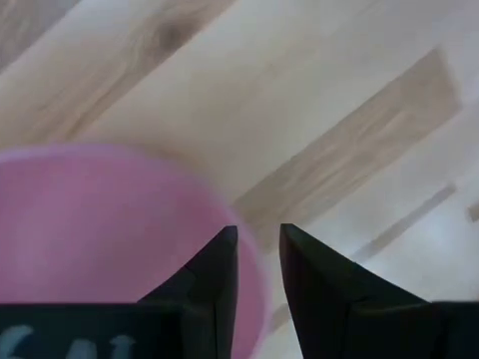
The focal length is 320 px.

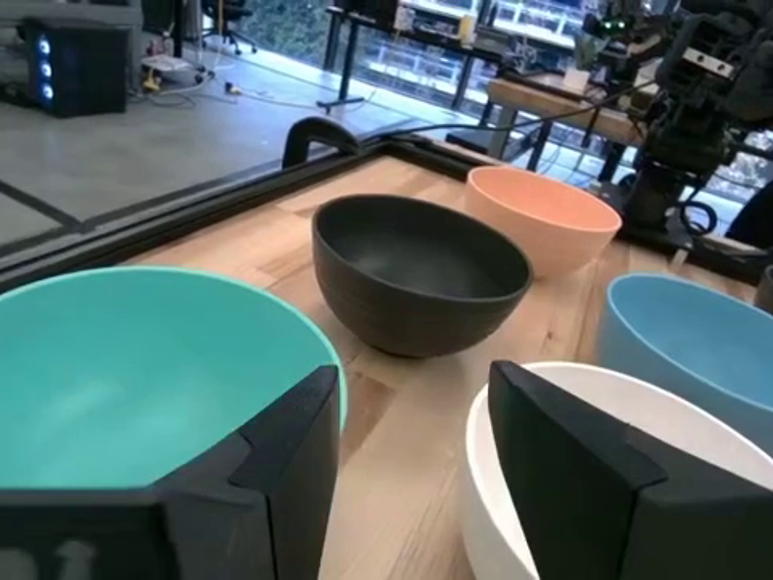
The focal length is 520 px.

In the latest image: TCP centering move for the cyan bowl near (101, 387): 0.13 m left, then 0.07 m down
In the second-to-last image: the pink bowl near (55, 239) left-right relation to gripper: left
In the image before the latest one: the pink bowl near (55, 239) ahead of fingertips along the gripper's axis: 0.07 m
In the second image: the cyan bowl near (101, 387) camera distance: 0.24 m
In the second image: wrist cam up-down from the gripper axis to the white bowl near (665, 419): 0.09 m down
